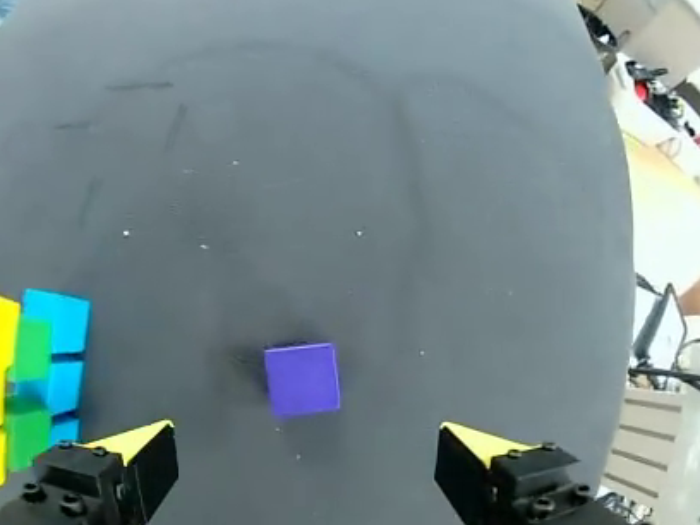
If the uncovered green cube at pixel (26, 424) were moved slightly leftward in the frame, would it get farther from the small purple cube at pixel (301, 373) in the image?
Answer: yes
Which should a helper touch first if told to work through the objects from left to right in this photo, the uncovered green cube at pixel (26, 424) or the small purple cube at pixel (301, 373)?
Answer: the uncovered green cube
